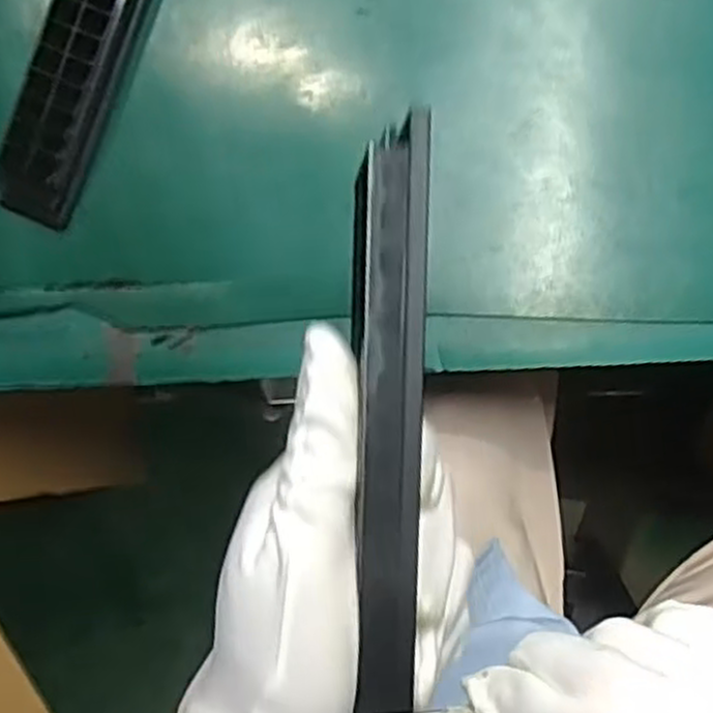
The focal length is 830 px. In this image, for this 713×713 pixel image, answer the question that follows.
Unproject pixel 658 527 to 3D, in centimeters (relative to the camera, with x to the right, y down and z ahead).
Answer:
(39.5, 22.8, 102.5)

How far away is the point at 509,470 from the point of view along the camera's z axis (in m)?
0.454

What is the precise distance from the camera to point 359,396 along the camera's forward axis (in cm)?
23.3

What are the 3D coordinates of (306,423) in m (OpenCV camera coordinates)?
(-0.013, 0.022, 0.233)

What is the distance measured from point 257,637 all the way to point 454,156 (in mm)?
297

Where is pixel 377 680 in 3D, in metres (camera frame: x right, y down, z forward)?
(0.006, 0.091, 0.215)

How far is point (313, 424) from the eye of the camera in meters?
0.233

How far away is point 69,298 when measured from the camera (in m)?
0.417

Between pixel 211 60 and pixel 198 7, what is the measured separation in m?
0.022

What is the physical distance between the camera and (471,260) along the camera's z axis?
17.39 inches

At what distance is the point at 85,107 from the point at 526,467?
283 millimetres

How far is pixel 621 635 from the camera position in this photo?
20.9 centimetres

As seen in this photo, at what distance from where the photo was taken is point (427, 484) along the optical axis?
0.247 meters

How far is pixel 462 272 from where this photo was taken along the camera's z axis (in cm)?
43.9

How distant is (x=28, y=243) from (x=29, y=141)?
44mm

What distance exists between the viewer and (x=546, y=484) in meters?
0.476
